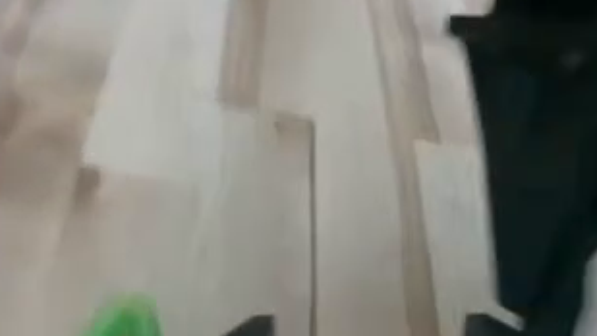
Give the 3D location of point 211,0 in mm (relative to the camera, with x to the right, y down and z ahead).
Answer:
(-42, -81, 315)

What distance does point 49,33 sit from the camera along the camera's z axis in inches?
10.80

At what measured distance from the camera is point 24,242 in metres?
0.202

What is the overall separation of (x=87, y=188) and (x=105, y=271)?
3.6 centimetres

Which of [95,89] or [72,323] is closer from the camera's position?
[72,323]

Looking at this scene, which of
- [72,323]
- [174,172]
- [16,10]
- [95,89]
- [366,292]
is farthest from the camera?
[16,10]

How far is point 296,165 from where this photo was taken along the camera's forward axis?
25.1 cm

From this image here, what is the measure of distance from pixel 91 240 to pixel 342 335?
0.291 ft

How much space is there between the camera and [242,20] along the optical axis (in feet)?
1.019

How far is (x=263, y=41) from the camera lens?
0.302 m

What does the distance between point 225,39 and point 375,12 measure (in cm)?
9.0

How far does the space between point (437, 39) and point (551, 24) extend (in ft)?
0.641

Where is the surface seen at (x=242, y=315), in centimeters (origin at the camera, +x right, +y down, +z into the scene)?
(-1.8, 4.8, 20.0)

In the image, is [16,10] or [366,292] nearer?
[366,292]

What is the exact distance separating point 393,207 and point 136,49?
13.1cm

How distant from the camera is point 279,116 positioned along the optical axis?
10.56 inches

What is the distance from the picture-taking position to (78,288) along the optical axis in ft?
0.639

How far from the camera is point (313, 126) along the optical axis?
0.269 m

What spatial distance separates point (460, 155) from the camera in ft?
0.906

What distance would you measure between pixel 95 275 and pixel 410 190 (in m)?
0.126

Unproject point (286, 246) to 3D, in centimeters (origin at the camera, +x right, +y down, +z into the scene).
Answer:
(-0.4, 2.8, 22.3)

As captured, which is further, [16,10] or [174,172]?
[16,10]

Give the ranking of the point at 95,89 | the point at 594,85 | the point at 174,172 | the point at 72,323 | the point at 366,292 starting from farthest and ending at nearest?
the point at 95,89 > the point at 174,172 > the point at 366,292 > the point at 72,323 > the point at 594,85
